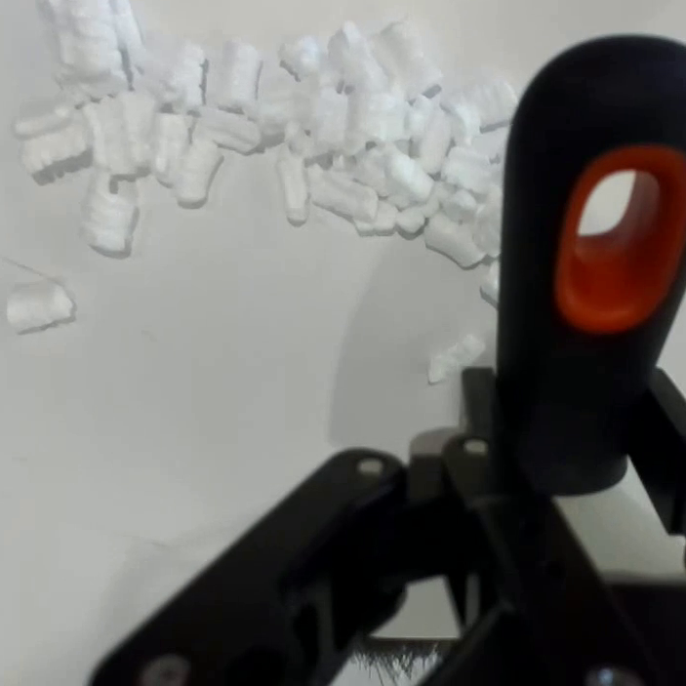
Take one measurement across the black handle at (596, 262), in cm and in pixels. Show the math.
Real span ≈ 3.4 cm
Edges: (502, 229), (683, 293)
Span in pixels = √((683 - 502)² + (293 - 229)²) = 192 px
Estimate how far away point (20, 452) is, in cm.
32.8
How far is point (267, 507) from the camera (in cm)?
34.0
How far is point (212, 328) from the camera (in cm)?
32.4
